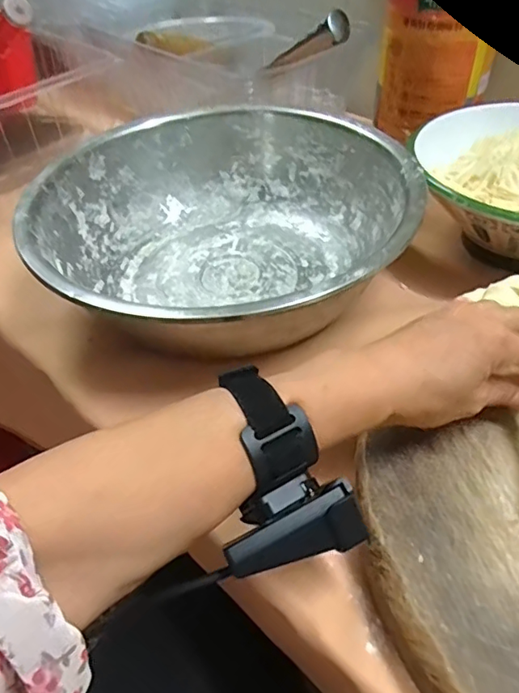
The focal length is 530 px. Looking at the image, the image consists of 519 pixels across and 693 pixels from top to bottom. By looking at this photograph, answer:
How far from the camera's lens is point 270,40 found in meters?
0.839

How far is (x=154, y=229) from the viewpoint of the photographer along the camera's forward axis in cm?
59.4

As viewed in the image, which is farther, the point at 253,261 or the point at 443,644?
the point at 253,261

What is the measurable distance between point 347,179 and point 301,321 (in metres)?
0.228

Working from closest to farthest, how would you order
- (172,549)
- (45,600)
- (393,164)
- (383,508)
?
(45,600) < (172,549) < (383,508) < (393,164)

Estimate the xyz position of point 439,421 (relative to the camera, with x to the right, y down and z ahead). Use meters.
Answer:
(0.103, 0.043, 0.303)

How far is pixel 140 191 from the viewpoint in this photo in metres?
0.588

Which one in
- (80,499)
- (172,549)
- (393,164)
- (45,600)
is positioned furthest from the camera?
(393,164)

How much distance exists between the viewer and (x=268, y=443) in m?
0.253

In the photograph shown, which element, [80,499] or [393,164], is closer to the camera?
[80,499]

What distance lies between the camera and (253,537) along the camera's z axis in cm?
26.8

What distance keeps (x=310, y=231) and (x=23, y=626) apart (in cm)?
48.3

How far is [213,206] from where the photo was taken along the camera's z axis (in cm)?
62.2

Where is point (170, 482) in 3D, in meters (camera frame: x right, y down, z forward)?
(-0.039, 0.059, 0.232)

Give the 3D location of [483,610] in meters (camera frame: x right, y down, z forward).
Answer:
(0.114, 0.134, 0.272)

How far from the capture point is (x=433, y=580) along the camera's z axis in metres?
0.283

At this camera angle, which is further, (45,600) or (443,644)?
(443,644)

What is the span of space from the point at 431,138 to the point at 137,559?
1.575 feet

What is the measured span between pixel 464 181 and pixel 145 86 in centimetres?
53.6

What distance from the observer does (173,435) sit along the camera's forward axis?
0.782ft

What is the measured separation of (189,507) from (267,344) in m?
0.189

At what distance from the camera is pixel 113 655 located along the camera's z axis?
38.7 centimetres

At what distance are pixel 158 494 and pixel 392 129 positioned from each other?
56.0 cm
